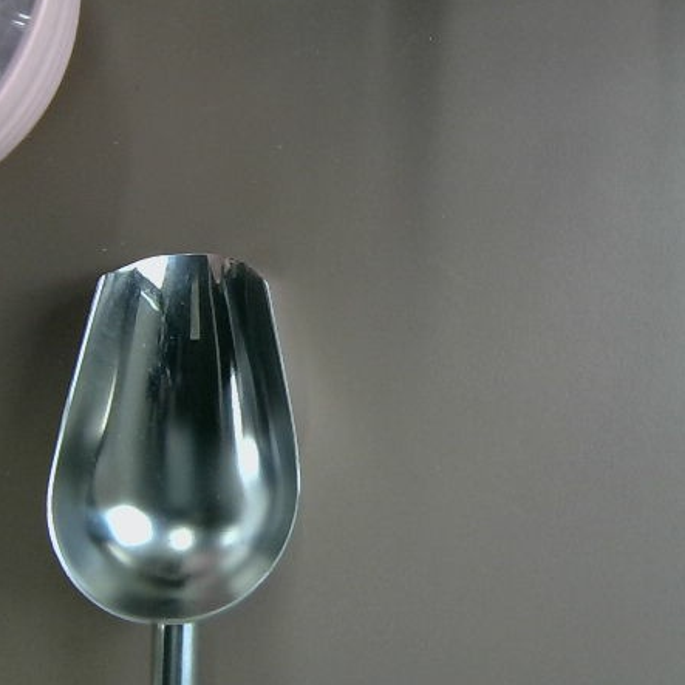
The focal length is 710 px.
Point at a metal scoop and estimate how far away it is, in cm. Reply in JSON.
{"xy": [173, 480], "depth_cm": 29.1}
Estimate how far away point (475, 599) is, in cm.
32.3
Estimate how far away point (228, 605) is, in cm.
27.3
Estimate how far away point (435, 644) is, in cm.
32.2
